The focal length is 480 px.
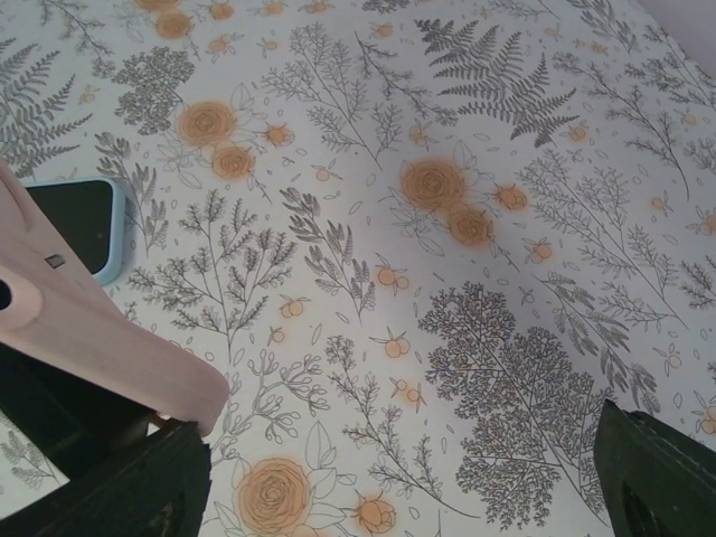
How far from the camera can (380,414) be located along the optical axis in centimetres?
27.8

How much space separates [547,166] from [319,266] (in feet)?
0.596

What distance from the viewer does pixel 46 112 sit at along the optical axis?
372 mm

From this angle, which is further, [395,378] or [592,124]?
[592,124]

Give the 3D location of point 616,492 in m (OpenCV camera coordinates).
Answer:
(0.050, 0.044, 0.088)

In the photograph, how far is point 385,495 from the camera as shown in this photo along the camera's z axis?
0.261 metres

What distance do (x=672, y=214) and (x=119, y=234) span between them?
1.237ft

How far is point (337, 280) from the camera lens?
1.023 ft

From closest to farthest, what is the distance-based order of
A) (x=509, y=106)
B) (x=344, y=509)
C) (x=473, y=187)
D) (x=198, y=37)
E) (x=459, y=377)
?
1. (x=344, y=509)
2. (x=459, y=377)
3. (x=473, y=187)
4. (x=509, y=106)
5. (x=198, y=37)

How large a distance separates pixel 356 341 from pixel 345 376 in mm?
22

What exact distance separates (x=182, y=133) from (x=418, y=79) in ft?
0.598

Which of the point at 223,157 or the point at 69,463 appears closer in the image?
the point at 69,463

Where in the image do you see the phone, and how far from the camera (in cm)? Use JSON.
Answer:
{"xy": [77, 224], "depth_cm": 32.1}

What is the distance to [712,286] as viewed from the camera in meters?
0.300

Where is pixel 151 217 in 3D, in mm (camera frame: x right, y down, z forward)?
(-137, -34, 335)

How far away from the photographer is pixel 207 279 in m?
0.316

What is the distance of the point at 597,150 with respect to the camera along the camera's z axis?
34.6 centimetres

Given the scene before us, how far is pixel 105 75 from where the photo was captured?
1.264 feet
